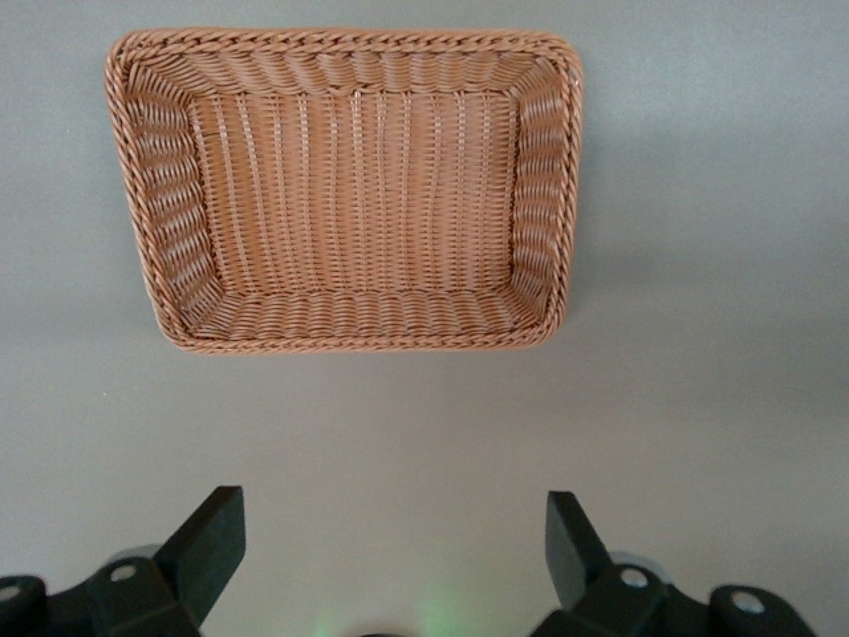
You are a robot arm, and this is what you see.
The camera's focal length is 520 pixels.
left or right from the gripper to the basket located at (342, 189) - left
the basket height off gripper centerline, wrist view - 15.4 centimeters up
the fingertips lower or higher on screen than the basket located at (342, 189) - lower
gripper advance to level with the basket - 29.8 centimeters
